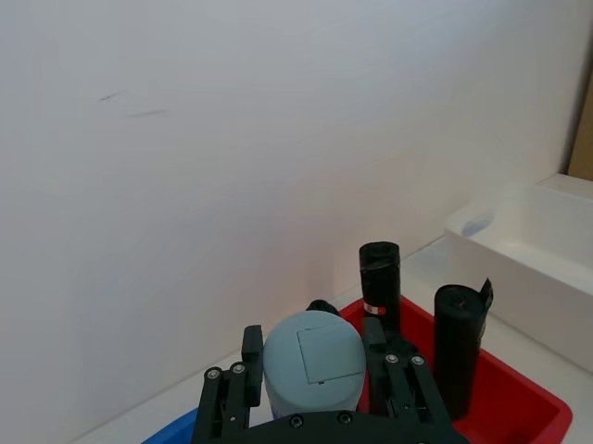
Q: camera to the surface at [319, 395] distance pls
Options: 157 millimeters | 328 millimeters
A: 157 millimeters
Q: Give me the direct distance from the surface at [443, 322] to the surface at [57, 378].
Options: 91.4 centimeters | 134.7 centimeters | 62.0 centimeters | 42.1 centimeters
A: 42.1 centimeters
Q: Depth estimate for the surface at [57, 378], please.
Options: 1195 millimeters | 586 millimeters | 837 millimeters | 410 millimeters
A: 410 millimeters
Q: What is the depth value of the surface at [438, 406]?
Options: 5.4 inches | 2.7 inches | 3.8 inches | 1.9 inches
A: 5.4 inches
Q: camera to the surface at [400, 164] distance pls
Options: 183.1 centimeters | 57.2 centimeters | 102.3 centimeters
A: 57.2 centimeters
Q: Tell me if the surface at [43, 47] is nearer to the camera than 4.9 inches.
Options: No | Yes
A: No
